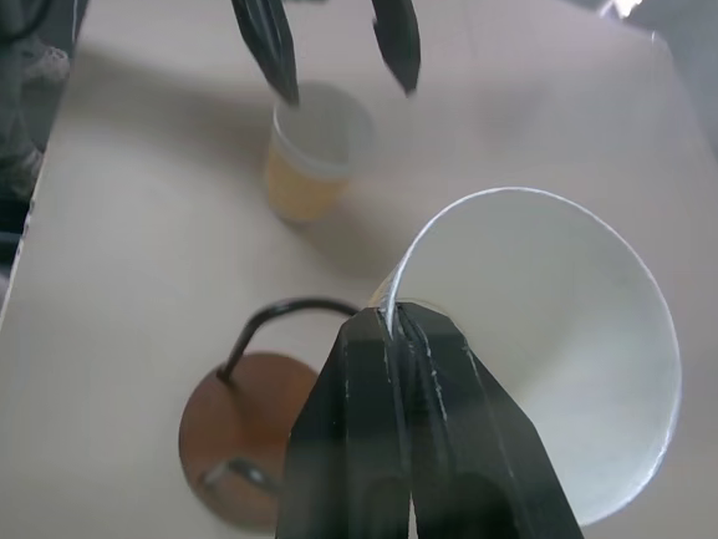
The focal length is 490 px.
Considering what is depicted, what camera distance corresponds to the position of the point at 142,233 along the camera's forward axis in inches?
13.20

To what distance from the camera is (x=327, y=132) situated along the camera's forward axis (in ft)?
1.106

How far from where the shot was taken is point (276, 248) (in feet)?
1.210

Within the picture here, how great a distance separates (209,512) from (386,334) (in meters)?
0.246

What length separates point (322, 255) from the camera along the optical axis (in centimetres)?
38.1

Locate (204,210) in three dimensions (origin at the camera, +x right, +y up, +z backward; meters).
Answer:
(-0.114, 0.043, -0.360)

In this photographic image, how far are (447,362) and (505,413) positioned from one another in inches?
0.41

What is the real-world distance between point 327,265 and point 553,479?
32.2 cm

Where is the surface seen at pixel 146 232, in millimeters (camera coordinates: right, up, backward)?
(-148, 26, -337)

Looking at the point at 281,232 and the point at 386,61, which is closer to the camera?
the point at 386,61

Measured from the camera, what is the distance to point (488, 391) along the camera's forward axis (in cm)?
6.8

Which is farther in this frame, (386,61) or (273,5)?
(386,61)

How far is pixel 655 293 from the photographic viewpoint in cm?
11.5

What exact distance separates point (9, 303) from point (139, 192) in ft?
0.365

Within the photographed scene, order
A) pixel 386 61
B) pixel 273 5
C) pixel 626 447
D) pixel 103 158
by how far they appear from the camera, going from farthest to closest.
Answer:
pixel 103 158 > pixel 386 61 > pixel 273 5 > pixel 626 447

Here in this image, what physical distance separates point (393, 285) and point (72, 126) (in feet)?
1.143

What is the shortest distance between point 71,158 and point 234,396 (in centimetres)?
20.5

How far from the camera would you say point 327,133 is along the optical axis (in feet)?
1.106

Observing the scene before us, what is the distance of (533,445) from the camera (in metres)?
0.064

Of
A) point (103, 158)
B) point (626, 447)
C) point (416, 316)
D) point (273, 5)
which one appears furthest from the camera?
point (103, 158)

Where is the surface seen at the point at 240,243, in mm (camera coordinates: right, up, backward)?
(-87, 19, -360)

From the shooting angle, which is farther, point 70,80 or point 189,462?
point 70,80

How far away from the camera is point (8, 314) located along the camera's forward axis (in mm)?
282
